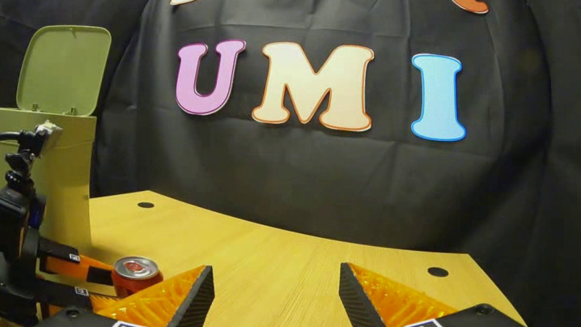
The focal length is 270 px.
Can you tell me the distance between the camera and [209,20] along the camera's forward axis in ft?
2.797

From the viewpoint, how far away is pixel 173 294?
0.334ft

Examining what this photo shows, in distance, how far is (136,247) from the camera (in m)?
0.432

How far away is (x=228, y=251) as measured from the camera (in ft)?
1.690

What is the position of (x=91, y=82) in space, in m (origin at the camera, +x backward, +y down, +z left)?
(-0.342, -0.165, 0.338)

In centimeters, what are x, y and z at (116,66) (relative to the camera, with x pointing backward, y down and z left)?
(-92.9, -50.4, 76.5)

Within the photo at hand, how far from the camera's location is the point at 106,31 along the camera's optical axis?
32.2 cm

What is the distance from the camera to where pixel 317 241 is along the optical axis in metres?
0.655

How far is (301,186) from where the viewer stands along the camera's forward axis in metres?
0.743

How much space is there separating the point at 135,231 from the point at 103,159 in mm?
659

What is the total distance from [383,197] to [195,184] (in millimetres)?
599

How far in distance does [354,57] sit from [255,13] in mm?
405

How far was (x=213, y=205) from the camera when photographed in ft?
2.742

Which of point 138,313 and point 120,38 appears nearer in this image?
point 138,313

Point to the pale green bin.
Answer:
(65, 181)

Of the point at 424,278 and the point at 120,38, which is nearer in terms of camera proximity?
the point at 424,278

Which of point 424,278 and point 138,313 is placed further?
point 424,278

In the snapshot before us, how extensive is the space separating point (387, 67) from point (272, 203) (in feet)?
1.815
